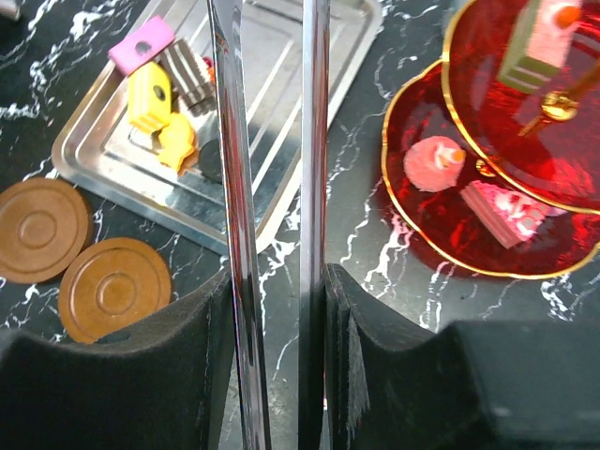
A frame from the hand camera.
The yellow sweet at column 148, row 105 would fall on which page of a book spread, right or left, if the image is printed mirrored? right
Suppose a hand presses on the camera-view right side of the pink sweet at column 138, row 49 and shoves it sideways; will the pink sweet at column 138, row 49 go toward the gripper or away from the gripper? away from the gripper
